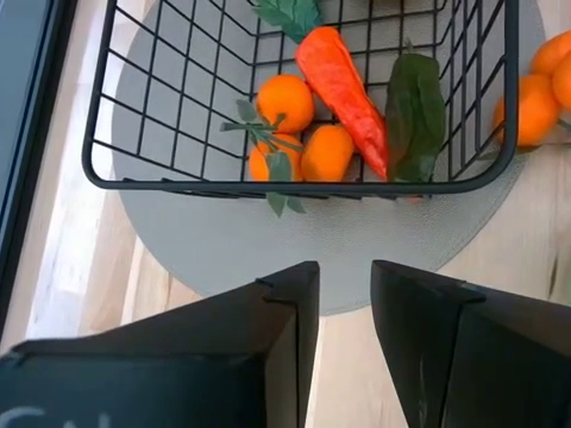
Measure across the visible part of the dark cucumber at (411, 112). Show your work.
True span ≈ 3.7 cm
Endpoints: (384, 112), (445, 112)
Apparent span = 445 - 384 = 61 px
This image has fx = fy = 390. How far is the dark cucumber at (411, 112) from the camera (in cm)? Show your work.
Distance = focal length × true span / apparent span = 390 × 3.7 / 61 = 23.7 cm
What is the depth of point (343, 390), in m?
0.274
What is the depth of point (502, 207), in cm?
26.4
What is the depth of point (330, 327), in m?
0.284
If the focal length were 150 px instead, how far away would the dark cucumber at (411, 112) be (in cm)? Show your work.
Distance = focal length × true span / apparent span = 150 × 3.7 / 61 = 9.1 cm
